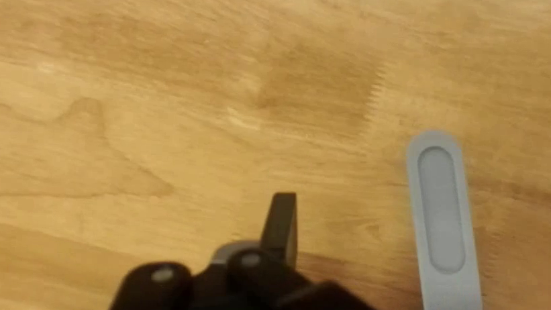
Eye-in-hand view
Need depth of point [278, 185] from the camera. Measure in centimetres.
25.1
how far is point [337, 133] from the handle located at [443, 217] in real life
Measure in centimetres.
10.3
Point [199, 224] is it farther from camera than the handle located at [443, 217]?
yes
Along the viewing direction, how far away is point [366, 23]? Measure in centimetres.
24.8
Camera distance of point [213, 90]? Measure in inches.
10.0
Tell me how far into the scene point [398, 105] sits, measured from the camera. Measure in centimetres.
24.7
